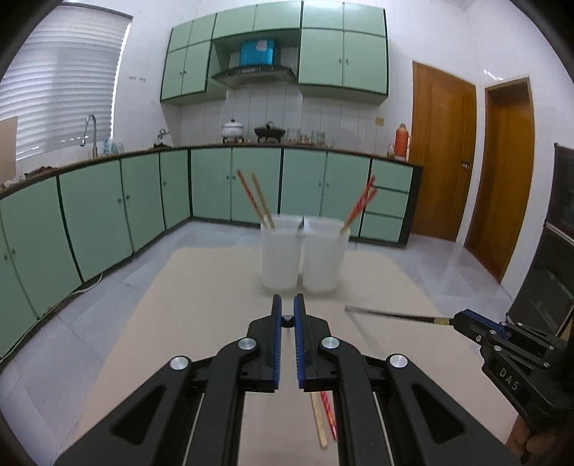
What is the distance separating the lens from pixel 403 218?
1.72 metres

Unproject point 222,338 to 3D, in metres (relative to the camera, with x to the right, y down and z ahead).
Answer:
(-0.093, 0.136, 0.287)

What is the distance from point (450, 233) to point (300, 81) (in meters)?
2.38

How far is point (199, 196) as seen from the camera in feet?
6.69

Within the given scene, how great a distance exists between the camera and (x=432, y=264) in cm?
161.8

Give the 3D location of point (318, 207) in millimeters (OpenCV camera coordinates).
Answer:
(265, -313, 1855)

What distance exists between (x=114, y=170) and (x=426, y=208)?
114.53 inches

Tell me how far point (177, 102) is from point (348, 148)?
2034 mm

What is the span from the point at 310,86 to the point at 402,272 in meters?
1.80

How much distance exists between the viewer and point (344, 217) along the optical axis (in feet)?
6.03

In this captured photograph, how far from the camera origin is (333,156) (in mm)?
1649

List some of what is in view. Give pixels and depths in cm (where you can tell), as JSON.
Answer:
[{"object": "rod", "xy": [395, 315]}, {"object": "red chopstick", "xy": [329, 414], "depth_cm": 18.7}, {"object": "beige table", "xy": [179, 323], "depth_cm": 30.2}]

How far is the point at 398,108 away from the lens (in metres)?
1.76

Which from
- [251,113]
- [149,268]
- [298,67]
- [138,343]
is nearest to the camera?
[138,343]

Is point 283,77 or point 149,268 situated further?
point 283,77

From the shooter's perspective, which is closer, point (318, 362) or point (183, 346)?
point (318, 362)

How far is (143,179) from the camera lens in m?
1.35

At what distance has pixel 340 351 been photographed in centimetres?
7.4
